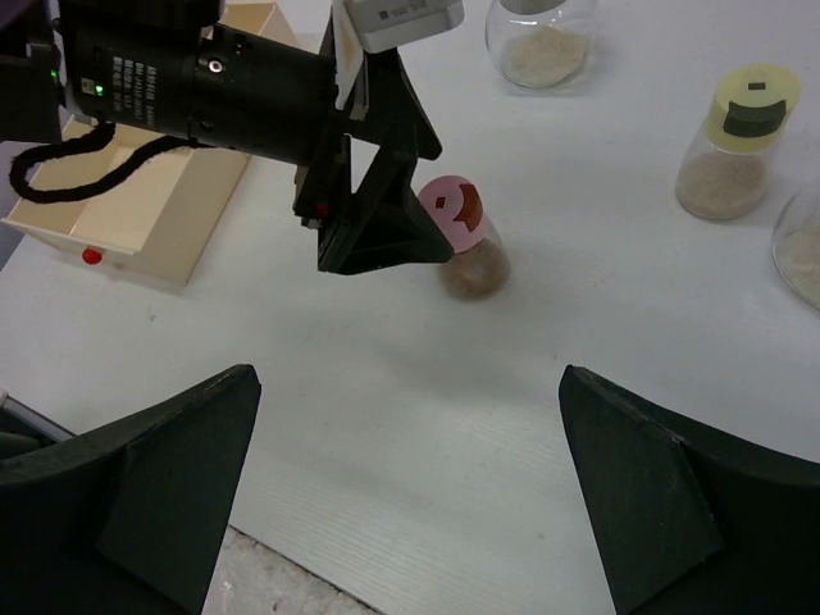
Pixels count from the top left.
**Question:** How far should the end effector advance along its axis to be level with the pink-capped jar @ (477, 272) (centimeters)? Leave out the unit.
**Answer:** 20.2

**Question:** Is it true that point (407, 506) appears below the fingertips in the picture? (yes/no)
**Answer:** yes

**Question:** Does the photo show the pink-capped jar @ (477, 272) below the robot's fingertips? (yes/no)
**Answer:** no

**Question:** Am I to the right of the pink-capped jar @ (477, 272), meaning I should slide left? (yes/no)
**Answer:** no

